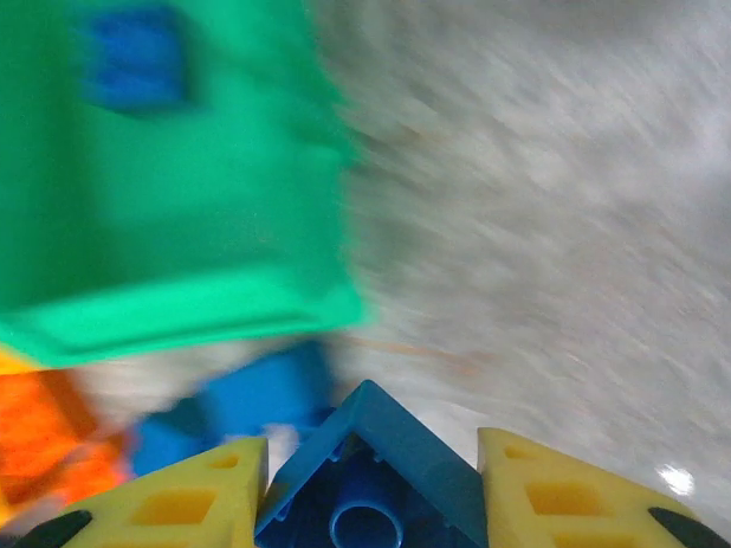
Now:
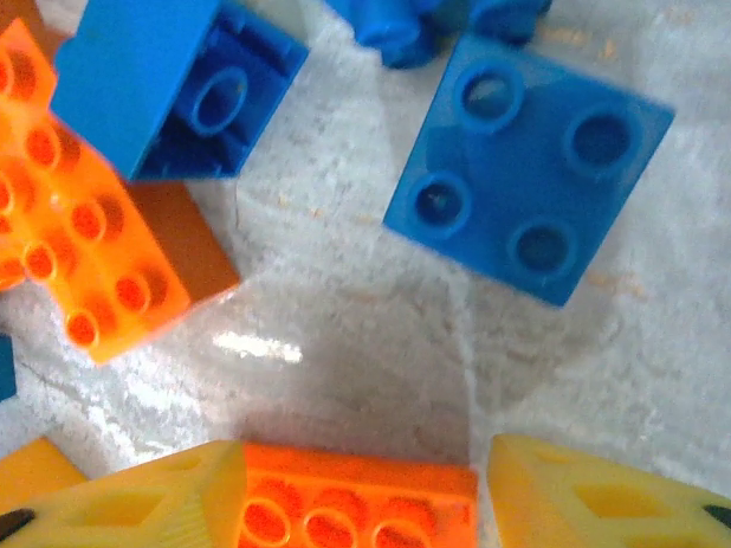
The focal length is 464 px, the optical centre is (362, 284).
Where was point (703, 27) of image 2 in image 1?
[403, 373]
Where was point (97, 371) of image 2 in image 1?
out of view
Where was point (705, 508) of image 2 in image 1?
on the gripper
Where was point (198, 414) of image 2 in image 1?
out of view
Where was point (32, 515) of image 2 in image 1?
on the gripper
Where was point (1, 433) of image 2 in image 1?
out of view
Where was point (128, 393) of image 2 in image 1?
out of view
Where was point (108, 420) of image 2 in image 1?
out of view
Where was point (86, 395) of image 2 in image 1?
out of view
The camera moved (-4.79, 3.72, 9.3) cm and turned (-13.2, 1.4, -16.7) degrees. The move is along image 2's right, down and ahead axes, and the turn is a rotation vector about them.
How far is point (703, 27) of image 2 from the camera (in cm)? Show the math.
Match in image 1: (403, 373)
Lens distortion: small
Corrected for the turn = (403, 373) rotated by (13.2, -1.4, 16.7) degrees = (380, 273)
Shift in x = 380 − 703 = -323 px
Pixels from centre = 380 − 362 = 18 px
Depth = (focal length × move right − pixels from centre × move ahead) / shift = (464 × (-4.79) − 18 × 9.3) / (-323) = (-2222.56 − 167.4) / (-323) = -2389.96 / (-323) = 7.4 cm
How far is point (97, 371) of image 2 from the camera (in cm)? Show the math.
Match in image 1: out of view, so can't triangulate
Depth ≈ 12.7 cm
